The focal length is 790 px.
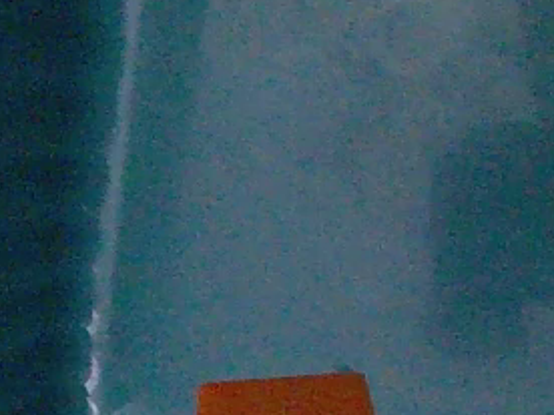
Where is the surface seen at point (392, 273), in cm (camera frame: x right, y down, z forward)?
(2.5, 1.4, 16.9)

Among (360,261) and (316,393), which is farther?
(360,261)

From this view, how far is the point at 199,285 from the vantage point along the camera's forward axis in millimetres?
185

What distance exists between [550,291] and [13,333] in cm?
11.8

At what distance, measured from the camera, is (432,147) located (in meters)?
0.160

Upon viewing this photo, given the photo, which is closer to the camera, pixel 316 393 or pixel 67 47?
pixel 316 393

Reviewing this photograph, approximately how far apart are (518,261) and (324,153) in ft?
0.152

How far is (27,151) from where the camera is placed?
16.9 cm

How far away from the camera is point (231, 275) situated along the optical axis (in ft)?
0.597

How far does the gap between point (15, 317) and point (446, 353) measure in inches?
3.79

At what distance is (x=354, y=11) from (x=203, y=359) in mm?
88

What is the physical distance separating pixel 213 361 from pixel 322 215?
0.152 feet

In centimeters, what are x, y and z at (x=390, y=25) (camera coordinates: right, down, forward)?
(2.3, -3.6, 15.8)

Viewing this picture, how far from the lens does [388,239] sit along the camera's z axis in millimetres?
168

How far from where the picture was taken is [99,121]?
0.593 feet

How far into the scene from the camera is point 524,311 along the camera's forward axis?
16.0cm

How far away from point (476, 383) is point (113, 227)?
0.300 ft

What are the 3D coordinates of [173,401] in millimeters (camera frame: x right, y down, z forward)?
(-26, 49, 195)

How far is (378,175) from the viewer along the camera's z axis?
166mm

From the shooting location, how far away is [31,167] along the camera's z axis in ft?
0.562
